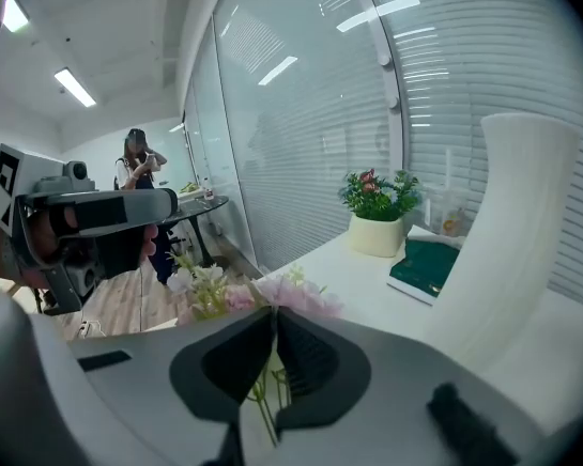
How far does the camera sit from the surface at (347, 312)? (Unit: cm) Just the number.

23.3

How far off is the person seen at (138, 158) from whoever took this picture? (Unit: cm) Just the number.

108.0

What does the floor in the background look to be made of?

The floor looks like it is made of wood or wood-effect planks.

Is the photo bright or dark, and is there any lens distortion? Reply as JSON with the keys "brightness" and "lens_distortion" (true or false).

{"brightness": "bright", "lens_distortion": true}

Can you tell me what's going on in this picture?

A gripper's dark jaws are closed near some pale pink and white flowers by a white table with a potted plant on it, while a person stands in the background of a bright room with glass partitions and blinds.

